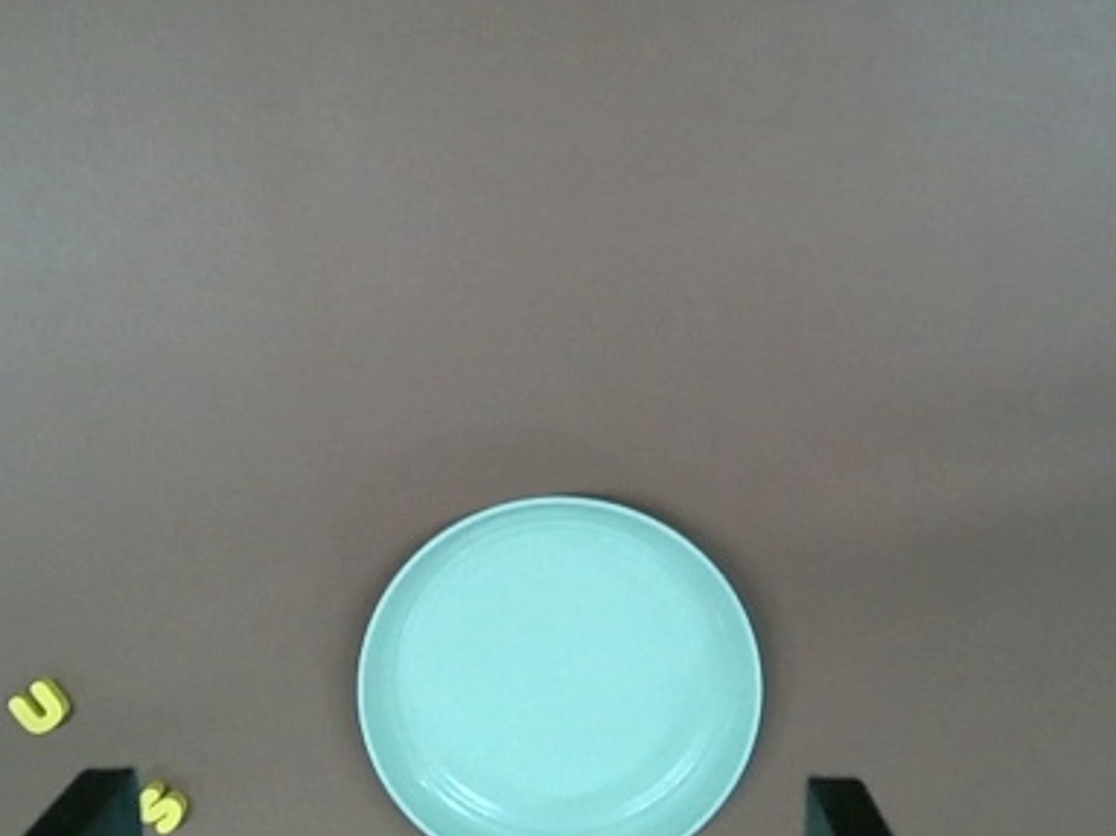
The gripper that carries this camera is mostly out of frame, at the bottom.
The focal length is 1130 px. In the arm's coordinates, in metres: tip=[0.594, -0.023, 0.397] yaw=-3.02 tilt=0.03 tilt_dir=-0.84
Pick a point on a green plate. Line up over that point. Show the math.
Green plate: at (560, 688)
Going straight down, the gripper lands at: (541, 438)
Gap right in the picture: about 0.008 m
Gap up in the picture: about -0.129 m
Picture right, in the arm's axes = (cos(yaw), sin(yaw)) = (cos(-3.02), sin(-3.02)) = (-0.993, -0.121)
Picture up, in the arm's axes = (-sin(yaw), cos(yaw)) = (0.121, -0.993)
Move = gap right * picture right + gap up * picture up = 0.008 * (-0.993, -0.121) + (-0.129) * (0.121, -0.993) = (-0.024, 0.127) m
Target = tip + move = (0.594, -0.023) + (-0.024, 0.127) = (0.570, 0.104) m
Length of the move = sqrt((-0.024)^2 + 0.127^2) = 0.129 m
Lined up to begin with (within 0.02 m)? 0.129 >= 0.02, so no
